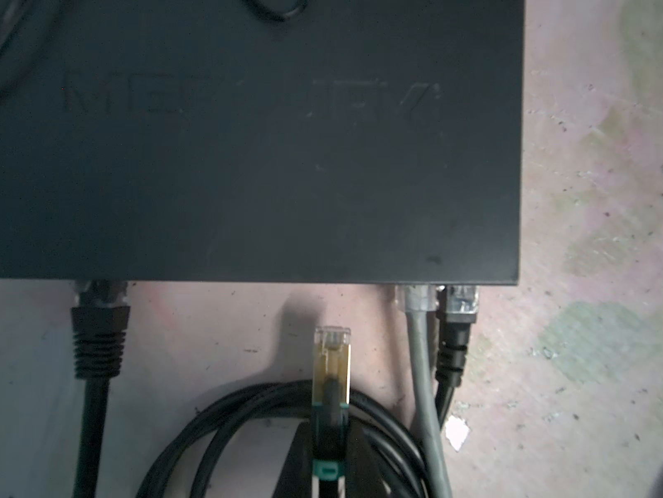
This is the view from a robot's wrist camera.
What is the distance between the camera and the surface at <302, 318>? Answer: Approx. 10.7 centimeters
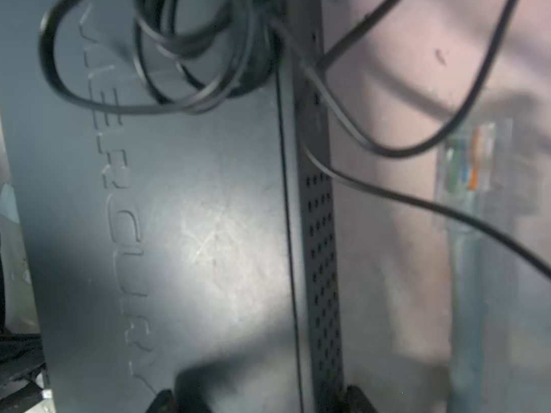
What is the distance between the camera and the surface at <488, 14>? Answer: Approx. 7.4 centimeters
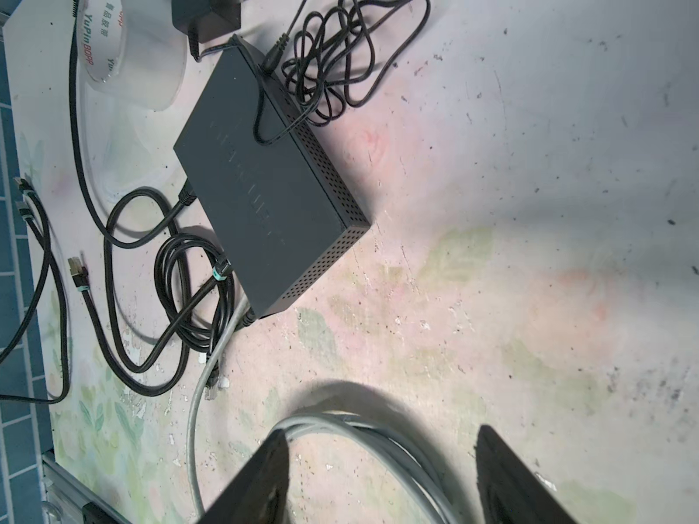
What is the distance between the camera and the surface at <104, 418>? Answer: Approx. 45.0 centimeters
